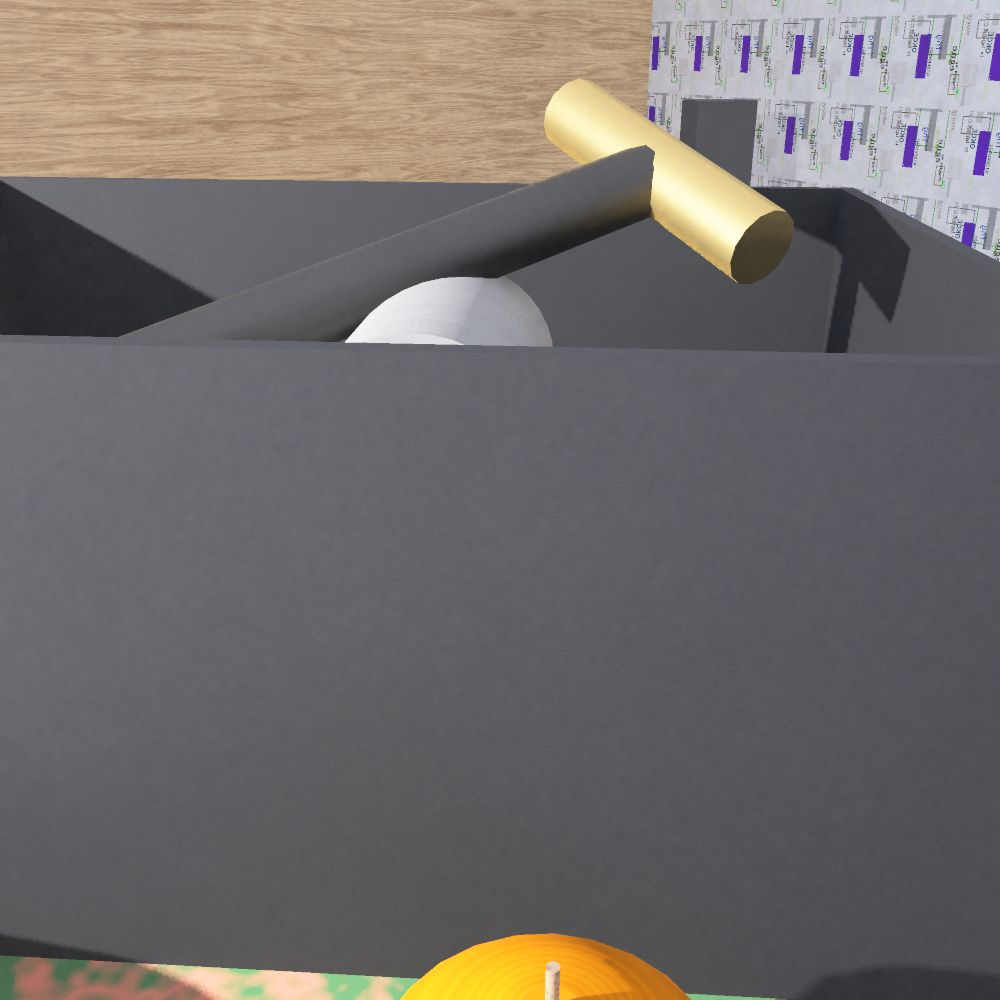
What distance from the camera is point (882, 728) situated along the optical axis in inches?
9.82

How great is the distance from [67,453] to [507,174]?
4205 mm

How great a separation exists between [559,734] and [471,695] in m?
0.023

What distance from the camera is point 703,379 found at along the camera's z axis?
221 millimetres

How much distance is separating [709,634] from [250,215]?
349mm

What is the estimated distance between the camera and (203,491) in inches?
9.35

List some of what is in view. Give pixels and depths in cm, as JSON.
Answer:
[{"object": "hammer", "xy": [520, 229], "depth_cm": 35.6}]

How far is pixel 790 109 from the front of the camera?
381.3cm

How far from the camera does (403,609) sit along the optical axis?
0.246 m

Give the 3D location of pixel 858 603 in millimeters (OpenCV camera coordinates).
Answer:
(78, 23, 238)

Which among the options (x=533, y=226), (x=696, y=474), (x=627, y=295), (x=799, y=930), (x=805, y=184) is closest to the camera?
(x=696, y=474)

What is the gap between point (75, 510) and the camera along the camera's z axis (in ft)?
0.792

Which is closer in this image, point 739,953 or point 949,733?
point 949,733

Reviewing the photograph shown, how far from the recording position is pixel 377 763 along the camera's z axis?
26.2 cm

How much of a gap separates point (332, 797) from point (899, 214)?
30.1cm

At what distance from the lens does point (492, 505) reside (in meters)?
0.234

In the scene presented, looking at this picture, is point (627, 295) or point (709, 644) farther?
point (627, 295)

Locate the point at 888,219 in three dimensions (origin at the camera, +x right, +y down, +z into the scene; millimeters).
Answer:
(147, -106, 412)
